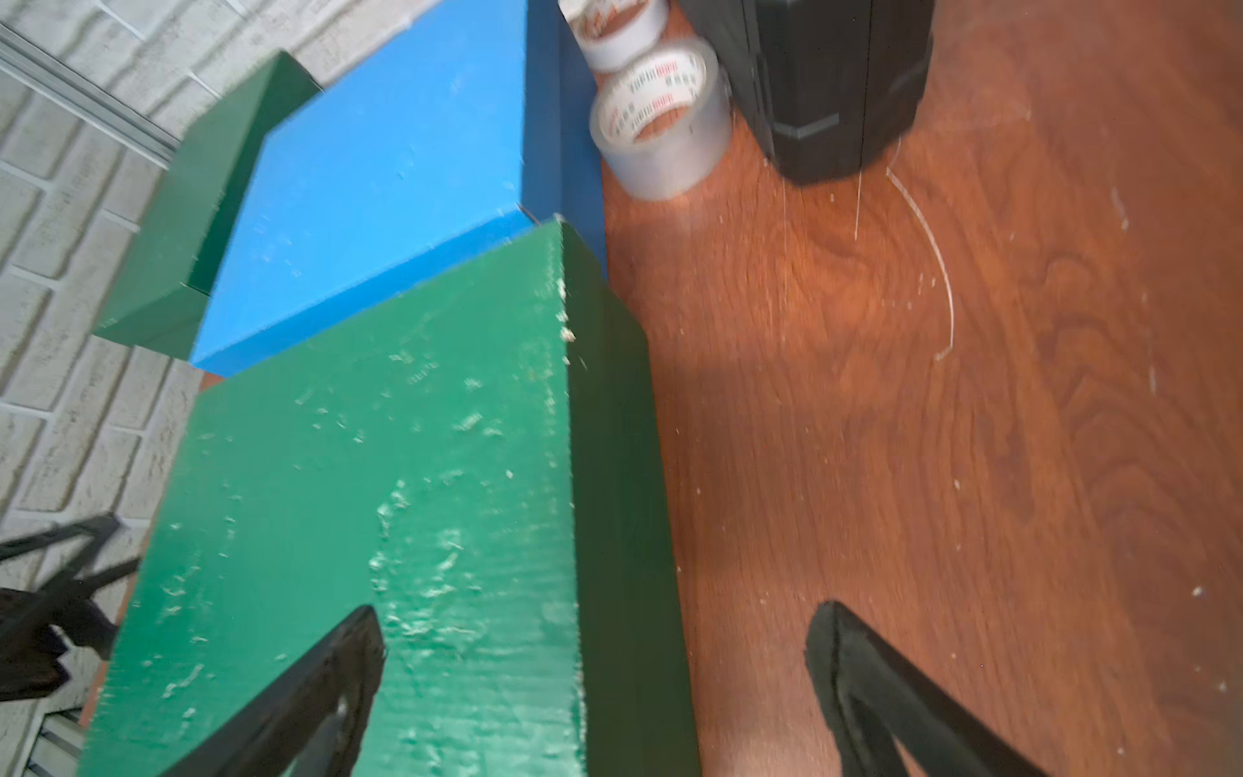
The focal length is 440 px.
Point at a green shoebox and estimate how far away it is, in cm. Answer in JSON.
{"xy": [162, 289], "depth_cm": 45.4}
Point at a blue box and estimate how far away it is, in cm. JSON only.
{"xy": [421, 166], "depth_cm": 27.4}
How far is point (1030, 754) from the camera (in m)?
0.162
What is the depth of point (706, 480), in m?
0.248
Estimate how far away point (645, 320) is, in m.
0.300
